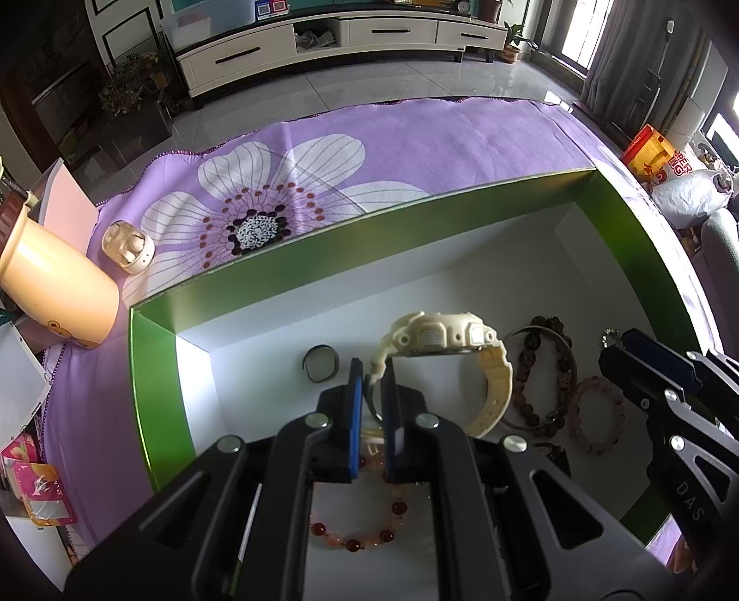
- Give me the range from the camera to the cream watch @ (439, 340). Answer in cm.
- about 10.3 centimeters
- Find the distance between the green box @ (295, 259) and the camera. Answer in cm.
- about 11.0 centimeters
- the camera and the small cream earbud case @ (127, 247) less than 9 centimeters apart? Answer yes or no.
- no
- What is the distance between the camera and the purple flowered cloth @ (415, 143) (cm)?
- about 23.9 centimeters
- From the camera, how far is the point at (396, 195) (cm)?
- about 20.9 centimeters
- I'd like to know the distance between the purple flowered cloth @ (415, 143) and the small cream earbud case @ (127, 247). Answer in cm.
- about 27.6 centimeters
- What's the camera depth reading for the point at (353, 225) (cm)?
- about 10.5 centimeters
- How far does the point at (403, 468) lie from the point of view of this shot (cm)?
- about 6.6 centimeters
